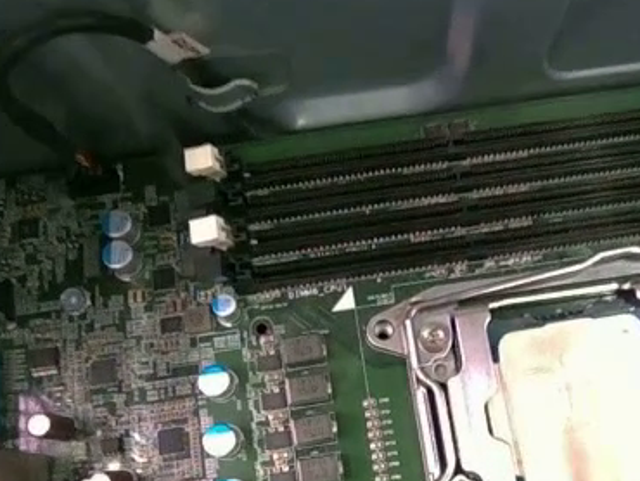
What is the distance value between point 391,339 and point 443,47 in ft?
0.26

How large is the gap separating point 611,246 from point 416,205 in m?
0.06

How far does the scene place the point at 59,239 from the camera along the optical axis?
0.651ft

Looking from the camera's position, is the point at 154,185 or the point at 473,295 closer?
the point at 473,295

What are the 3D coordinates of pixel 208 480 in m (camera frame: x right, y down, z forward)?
(-0.028, 0.061, 0.173)

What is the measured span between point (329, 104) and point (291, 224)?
0.122 feet

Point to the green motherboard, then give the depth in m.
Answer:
[346,383], 0.178 m

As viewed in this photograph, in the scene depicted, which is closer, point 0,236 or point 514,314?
point 514,314

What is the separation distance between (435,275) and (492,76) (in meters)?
0.06

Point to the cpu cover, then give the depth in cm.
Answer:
[467, 436], 16.6 cm

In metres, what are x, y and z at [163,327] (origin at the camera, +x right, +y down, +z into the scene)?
(-0.042, 0.024, 0.187)

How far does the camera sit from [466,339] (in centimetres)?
17.4

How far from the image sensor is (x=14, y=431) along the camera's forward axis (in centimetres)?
18.0

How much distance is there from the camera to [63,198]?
0.20 metres

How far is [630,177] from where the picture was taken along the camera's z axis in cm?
18.9

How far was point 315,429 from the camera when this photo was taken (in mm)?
168

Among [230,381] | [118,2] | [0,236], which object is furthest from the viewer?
[0,236]

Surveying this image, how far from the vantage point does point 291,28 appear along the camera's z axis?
0.17 m

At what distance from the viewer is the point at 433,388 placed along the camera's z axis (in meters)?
0.17
